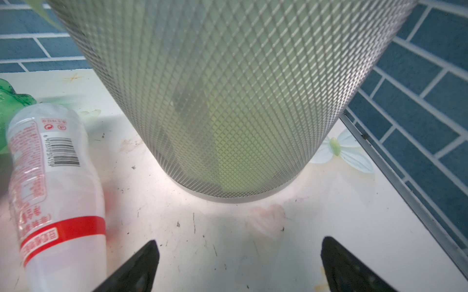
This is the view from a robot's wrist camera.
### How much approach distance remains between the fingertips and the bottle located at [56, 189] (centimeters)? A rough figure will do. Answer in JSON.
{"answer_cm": 4}

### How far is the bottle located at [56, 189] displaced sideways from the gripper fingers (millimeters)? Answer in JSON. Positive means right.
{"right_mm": -138}

